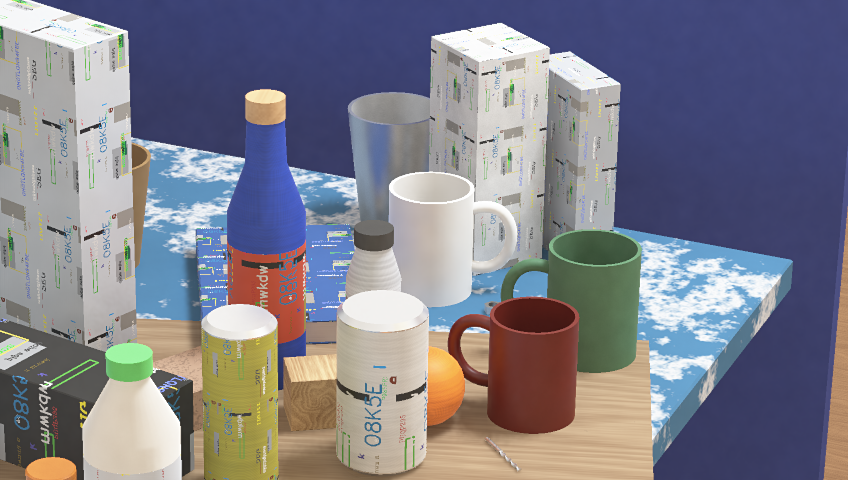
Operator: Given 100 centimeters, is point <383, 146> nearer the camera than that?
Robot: Nope.
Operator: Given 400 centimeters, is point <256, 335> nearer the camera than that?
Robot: Yep.
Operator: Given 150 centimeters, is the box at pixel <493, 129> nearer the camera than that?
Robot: Nope.
